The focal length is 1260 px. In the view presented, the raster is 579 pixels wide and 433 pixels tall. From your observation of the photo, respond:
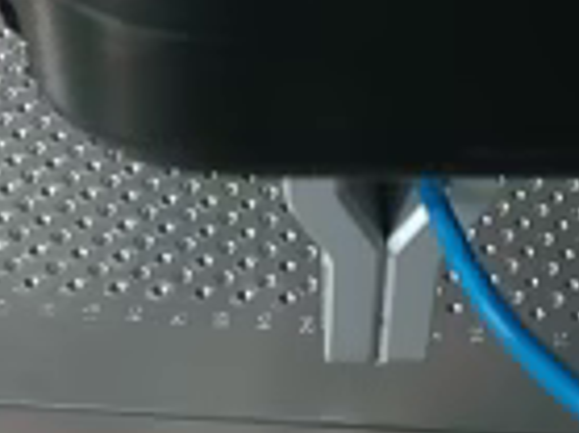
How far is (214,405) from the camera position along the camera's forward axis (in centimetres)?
54.7

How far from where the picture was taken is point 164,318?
0.580 m

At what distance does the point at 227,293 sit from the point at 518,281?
0.469 ft

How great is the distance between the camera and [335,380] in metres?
0.563

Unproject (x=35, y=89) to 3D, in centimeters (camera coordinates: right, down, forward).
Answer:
(-13.6, -6.8, 68.2)

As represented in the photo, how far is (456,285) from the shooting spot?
61.2 centimetres

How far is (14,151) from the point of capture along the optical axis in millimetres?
646

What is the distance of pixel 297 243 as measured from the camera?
2.034 feet

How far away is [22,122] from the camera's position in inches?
26.05

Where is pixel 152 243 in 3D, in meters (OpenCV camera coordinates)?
(-0.066, 0.013, 0.611)

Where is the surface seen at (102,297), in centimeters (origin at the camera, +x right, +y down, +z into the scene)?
(-8.7, 3.8, 58.4)

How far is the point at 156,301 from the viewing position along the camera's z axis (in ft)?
1.922

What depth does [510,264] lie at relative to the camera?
0.624m
